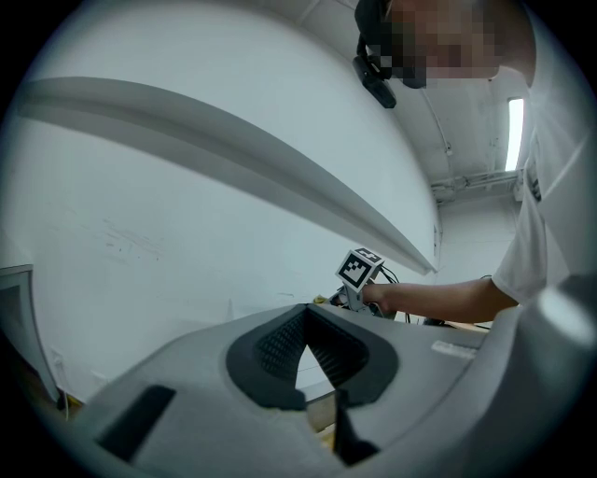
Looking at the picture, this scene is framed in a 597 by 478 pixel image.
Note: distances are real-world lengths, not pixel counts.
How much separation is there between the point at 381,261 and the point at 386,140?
114.5 centimetres

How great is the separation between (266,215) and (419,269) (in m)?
2.31

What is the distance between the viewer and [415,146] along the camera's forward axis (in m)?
1.56

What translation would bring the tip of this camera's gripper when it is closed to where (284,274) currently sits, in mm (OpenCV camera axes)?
(-71, 100, 461)

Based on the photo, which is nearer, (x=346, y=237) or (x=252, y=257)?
(x=252, y=257)

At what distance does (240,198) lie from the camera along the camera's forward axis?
489mm

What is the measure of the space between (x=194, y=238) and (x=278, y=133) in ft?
1.45

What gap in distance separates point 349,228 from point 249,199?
0.57 metres

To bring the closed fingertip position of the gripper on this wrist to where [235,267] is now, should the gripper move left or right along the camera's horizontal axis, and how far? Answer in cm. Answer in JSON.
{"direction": "left", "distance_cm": 23.8}

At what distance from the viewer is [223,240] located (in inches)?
17.80

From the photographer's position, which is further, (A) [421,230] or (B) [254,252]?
(A) [421,230]

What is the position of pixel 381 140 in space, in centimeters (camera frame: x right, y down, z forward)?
(59.6, -71.4, 82.1)

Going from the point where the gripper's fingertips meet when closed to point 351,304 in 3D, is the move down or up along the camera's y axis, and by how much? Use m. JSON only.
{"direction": "down", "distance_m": 0.081}

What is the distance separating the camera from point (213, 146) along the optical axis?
0.43m

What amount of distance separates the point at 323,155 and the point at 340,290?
0.48 m

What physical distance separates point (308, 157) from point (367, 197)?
372mm

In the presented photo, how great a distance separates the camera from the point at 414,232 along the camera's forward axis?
109.3 centimetres

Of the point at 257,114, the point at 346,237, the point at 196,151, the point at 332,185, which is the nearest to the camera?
the point at 257,114

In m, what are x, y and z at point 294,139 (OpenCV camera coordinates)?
(-0.021, -0.338, 0.425)

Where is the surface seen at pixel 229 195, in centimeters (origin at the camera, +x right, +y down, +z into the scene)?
(-25.6, -15.5, 47.0)

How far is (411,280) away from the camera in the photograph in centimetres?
148.7

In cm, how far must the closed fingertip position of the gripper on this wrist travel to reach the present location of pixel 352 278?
18.0

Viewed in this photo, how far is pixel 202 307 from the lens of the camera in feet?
1.30

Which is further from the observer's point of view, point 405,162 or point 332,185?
point 405,162

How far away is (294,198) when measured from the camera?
2.012 ft

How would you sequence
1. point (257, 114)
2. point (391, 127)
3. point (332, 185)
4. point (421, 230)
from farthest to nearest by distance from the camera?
point (421, 230), point (391, 127), point (332, 185), point (257, 114)

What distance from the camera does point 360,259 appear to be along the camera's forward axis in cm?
26.1
